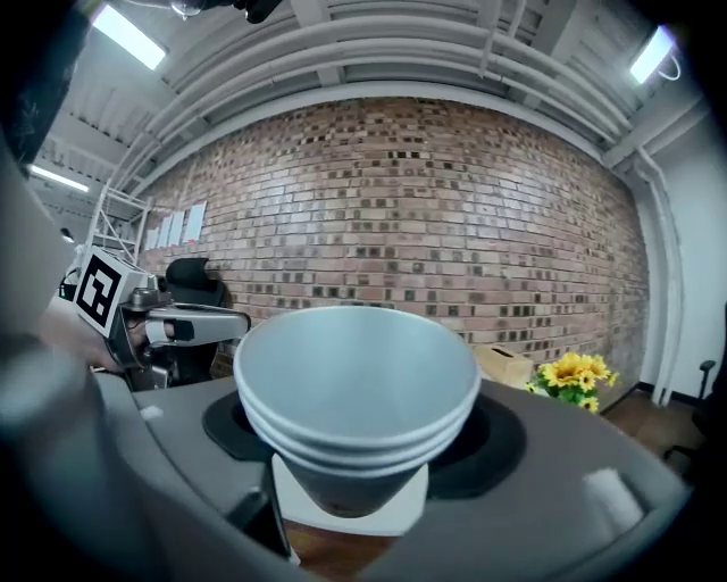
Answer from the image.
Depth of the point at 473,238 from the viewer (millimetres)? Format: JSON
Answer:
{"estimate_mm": 656}
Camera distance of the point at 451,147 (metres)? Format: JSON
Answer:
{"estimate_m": 0.690}
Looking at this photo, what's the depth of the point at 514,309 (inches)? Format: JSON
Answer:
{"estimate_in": 24.0}
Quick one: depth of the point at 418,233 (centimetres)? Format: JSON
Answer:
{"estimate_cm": 69.0}
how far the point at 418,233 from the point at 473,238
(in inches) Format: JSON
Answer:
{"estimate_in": 9.8}
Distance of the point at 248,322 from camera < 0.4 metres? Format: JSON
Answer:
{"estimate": true}
